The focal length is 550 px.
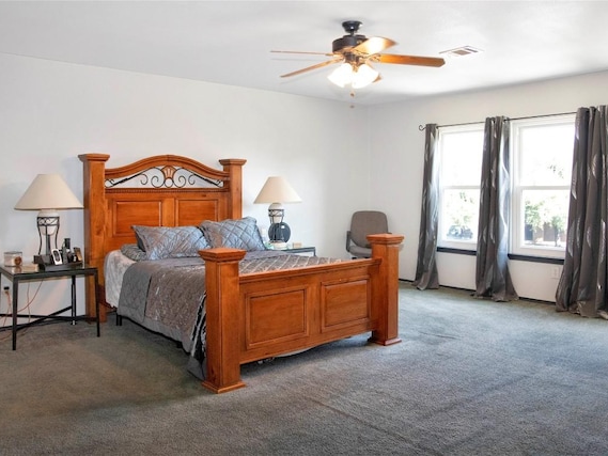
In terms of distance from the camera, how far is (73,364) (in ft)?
12.8

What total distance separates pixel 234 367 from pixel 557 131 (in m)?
4.48

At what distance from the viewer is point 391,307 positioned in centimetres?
436

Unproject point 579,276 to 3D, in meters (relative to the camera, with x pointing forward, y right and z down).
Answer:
(5.52, 2.79, 0.49)

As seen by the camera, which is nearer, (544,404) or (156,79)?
(544,404)

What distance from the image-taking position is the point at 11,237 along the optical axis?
483 centimetres

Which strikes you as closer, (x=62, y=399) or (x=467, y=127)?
(x=62, y=399)

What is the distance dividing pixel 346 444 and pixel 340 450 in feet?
0.21

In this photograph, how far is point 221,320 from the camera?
335 cm

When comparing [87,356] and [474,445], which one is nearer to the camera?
[474,445]

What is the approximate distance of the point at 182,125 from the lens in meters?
5.85

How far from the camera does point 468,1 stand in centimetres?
349

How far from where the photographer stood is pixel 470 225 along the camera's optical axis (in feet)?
22.3

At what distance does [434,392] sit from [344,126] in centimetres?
474

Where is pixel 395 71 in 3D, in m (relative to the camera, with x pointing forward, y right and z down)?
(5.46, 0.92, -1.57)

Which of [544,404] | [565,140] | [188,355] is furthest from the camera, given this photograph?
[565,140]

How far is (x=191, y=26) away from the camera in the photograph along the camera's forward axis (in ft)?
13.1

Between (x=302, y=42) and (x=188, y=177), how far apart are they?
7.18 feet

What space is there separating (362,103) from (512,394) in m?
4.89

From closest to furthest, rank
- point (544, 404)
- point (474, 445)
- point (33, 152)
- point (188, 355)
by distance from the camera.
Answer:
point (474, 445) < point (544, 404) < point (188, 355) < point (33, 152)

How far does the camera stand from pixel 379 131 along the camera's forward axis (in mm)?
7608

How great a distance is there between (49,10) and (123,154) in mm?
1964

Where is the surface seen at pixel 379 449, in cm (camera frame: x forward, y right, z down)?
(264, 37, 107)
